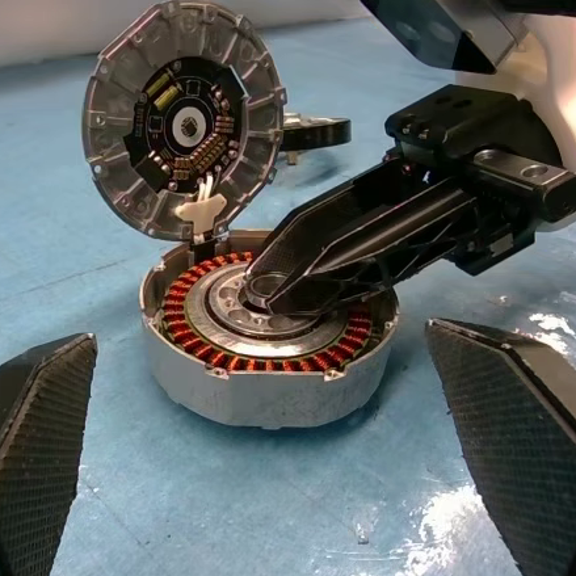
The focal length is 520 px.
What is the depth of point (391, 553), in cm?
14.8
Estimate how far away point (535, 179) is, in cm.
14.5
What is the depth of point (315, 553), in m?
0.15
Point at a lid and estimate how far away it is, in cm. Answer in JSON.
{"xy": [186, 99], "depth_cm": 19.9}
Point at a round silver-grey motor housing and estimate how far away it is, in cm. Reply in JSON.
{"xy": [270, 400], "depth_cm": 16.0}
